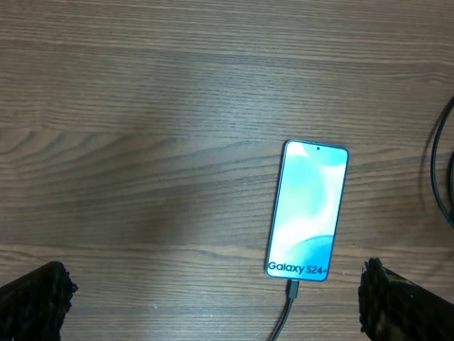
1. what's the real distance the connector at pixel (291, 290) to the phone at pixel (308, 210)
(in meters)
It's about 0.096 meters.
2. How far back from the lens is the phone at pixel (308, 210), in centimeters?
The depth is 34.9 centimeters.
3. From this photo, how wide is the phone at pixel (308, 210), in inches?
Just about 2.9 inches.
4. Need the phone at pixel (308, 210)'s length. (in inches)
Best guess, 6.2 inches.
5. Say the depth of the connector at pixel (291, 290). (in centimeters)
Close to 35.8 centimeters.
